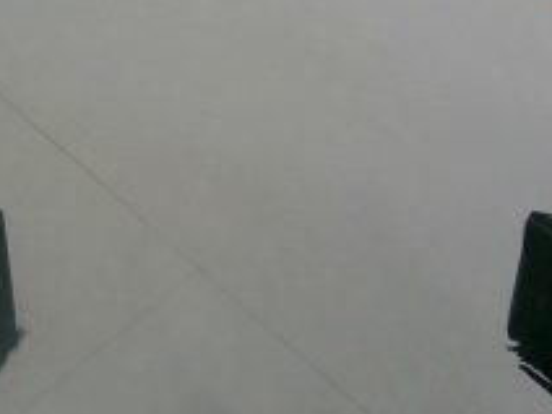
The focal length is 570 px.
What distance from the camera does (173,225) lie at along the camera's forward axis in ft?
0.694

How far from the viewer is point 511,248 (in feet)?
0.731

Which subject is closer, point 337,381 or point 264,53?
point 337,381

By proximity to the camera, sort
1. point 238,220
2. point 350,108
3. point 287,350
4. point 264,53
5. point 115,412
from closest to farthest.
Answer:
point 115,412 → point 287,350 → point 238,220 → point 350,108 → point 264,53

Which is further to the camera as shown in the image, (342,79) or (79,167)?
(342,79)

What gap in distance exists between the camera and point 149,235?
0.207 m

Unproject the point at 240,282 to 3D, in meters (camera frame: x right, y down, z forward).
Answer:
(-0.013, 0.026, 0.199)

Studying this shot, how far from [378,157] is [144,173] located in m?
0.099

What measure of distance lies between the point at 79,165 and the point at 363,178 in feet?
0.384

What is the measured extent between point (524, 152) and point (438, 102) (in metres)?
0.043

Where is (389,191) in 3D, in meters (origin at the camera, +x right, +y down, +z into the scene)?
(0.045, -0.006, 0.235)

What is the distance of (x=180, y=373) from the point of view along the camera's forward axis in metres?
0.174

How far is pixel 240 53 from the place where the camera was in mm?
287

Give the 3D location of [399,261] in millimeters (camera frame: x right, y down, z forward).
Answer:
(44, 20, 213)

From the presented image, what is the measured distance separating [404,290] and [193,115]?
11.8 centimetres

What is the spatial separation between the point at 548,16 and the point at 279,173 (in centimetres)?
20.0

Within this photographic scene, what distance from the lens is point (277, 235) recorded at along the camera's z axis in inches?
8.44

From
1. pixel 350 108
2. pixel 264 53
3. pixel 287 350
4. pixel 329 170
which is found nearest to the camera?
pixel 287 350

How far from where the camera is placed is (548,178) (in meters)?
0.249

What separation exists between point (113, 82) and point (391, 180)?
13.6 cm

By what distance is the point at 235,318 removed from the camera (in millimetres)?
190

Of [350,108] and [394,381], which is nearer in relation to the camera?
[394,381]

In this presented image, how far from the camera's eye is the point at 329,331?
0.626 ft
